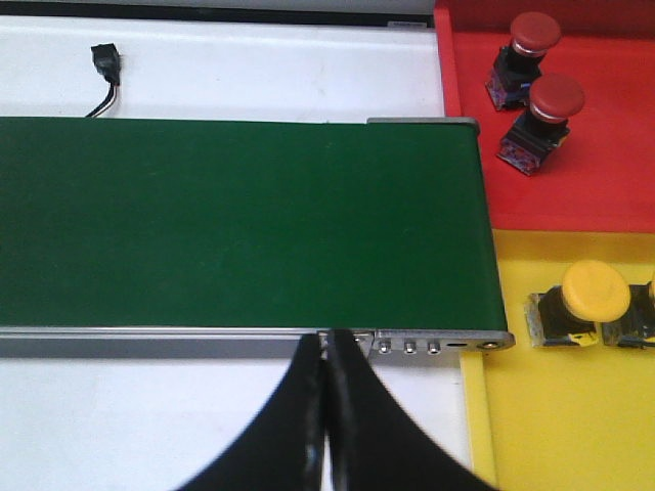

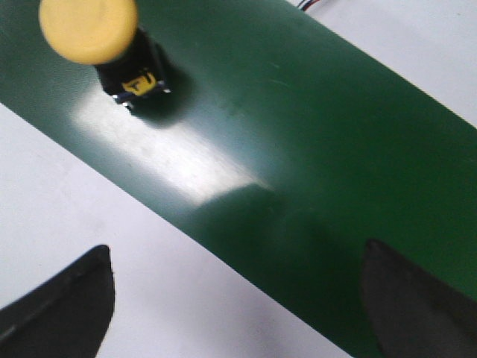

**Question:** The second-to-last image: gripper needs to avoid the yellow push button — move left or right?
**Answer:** Left.

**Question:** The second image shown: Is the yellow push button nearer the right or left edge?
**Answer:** Left.

